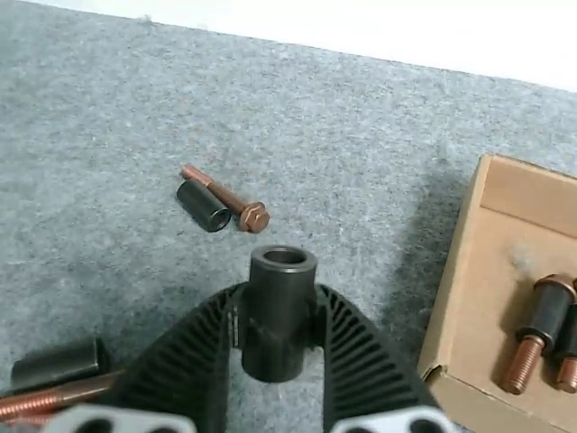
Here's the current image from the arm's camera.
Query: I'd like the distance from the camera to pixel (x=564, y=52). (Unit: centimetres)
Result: 38.8 centimetres
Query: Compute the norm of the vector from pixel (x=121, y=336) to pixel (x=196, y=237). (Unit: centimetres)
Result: 6.8 centimetres
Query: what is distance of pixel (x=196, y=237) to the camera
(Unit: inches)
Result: 9.4 inches
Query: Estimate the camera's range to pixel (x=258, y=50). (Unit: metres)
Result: 0.408 metres
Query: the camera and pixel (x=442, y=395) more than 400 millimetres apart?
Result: no
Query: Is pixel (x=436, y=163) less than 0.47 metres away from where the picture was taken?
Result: yes
